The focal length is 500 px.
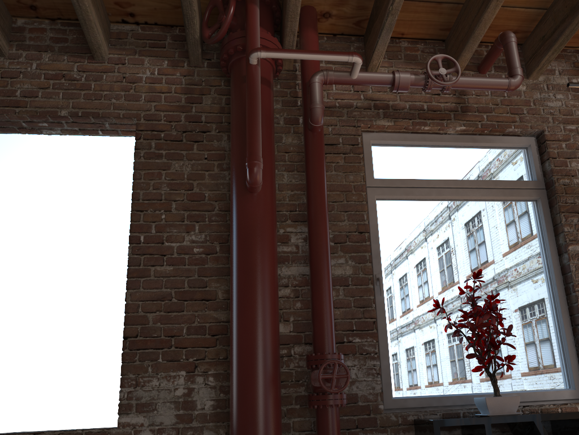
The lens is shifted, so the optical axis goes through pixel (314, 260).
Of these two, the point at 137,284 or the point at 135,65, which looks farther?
the point at 135,65

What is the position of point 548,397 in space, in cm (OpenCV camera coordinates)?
(140, 82, 298)

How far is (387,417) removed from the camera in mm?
2759

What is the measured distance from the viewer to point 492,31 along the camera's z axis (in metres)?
3.47

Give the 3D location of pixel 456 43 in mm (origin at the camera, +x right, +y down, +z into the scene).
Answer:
(946, -1458, 3351)

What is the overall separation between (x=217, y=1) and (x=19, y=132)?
1.49 meters

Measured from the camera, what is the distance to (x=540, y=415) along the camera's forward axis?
2.57 m

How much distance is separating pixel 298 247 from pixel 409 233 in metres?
0.75

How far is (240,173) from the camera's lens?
108 inches

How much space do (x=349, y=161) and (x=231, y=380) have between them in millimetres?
1542

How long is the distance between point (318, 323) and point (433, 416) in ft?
2.85

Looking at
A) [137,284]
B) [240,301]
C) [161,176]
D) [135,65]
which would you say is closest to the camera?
[240,301]

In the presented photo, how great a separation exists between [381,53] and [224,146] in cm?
118

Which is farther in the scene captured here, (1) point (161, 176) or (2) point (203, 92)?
(2) point (203, 92)

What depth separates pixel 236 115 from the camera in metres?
2.86

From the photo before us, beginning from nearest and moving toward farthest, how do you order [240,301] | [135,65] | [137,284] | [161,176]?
[240,301], [137,284], [161,176], [135,65]

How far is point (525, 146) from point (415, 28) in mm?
1119

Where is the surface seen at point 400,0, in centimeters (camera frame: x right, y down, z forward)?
(48, -147, 283)

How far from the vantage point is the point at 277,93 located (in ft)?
10.7

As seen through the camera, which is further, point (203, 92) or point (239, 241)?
point (203, 92)

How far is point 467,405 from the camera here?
116 inches

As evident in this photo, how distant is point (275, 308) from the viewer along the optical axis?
2588 mm

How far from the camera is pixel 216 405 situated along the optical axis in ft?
8.72
